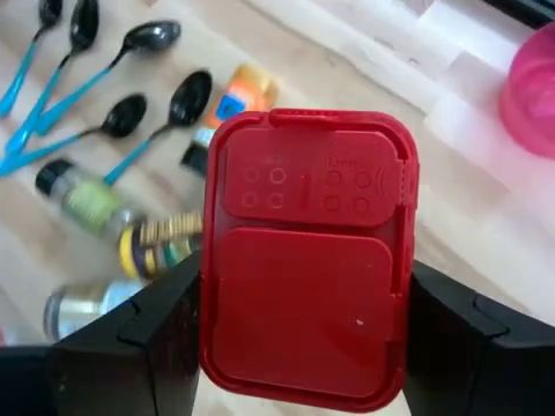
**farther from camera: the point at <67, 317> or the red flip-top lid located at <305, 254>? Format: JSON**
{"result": "point at <67, 317>"}

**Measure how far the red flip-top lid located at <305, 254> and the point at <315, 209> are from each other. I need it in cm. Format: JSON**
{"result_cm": 1.0}

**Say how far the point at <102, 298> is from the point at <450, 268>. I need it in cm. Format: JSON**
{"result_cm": 29.8}

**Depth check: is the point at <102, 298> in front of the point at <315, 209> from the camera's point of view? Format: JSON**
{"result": false}

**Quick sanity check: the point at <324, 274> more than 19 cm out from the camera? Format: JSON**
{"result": false}

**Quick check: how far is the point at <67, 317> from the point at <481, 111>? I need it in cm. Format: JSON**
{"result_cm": 41.0}

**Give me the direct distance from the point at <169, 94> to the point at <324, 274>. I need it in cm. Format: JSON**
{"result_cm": 36.9}

